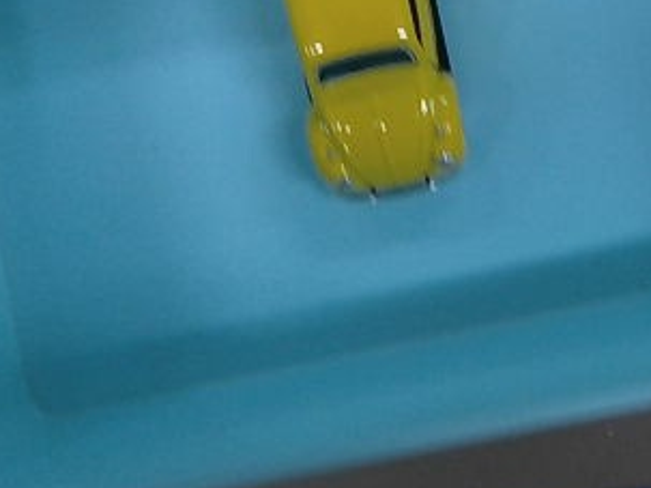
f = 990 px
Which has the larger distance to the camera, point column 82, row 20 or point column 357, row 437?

point column 82, row 20

